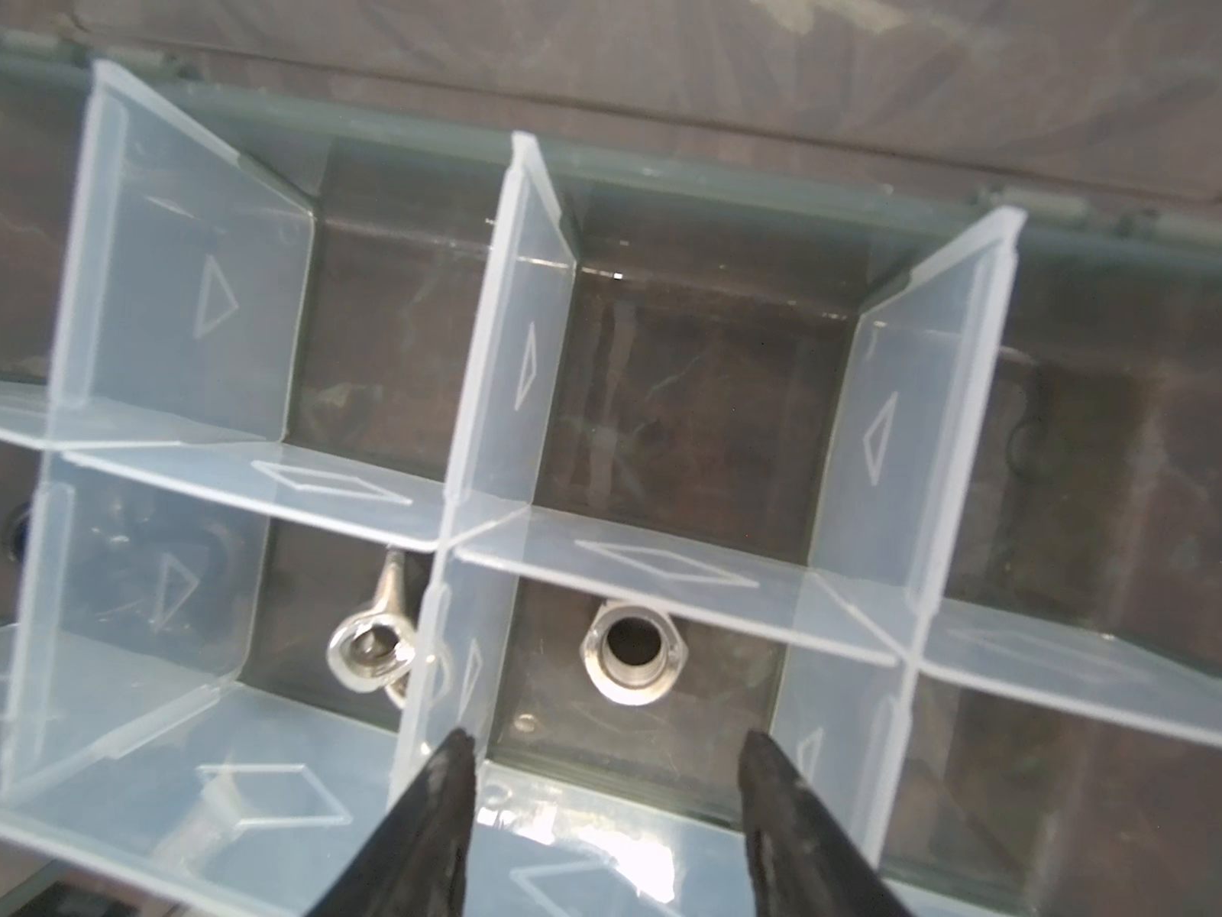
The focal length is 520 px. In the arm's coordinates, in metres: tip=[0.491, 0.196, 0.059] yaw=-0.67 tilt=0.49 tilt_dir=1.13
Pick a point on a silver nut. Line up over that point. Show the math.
Silver nut: at (632, 651)
Spot straight below the gripper: (610, 687)
Offset right in the picture ≈ 0.005 m
Offset up in the picture ≈ 0.007 m
Picture right, in the arm's axes = (cos(yaw), sin(yaw)) = (cos(-0.67), sin(-0.67)) = (0.784, -0.621)
Picture up, in the arm's axes = (-sin(yaw), cos(yaw)) = (0.621, 0.784)
Move = offset right × picture right + offset up × picture up = 0.005 × (0.784, -0.621) + 0.007 × (0.621, 0.784) = (0.008, 0.002) m
Goal = tip + move = (0.491, 0.196) + (0.008, 0.002) = (0.499, 0.198) m
Distance to move = √(0.008² + 0.002²) = 0.008 m
Lined up before the move (within 0.02 m)? 0.008 < 0.02, so yes
